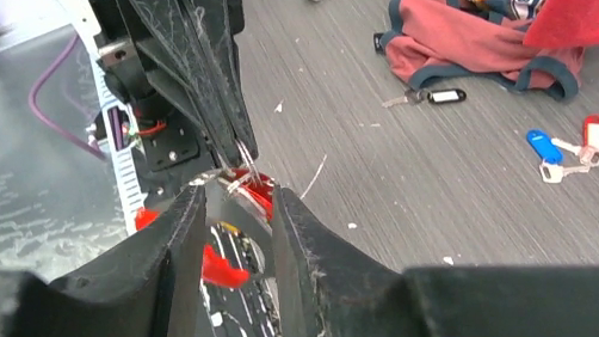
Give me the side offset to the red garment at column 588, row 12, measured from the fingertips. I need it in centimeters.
31.8 cm right to line up with the red garment at column 588, row 12.

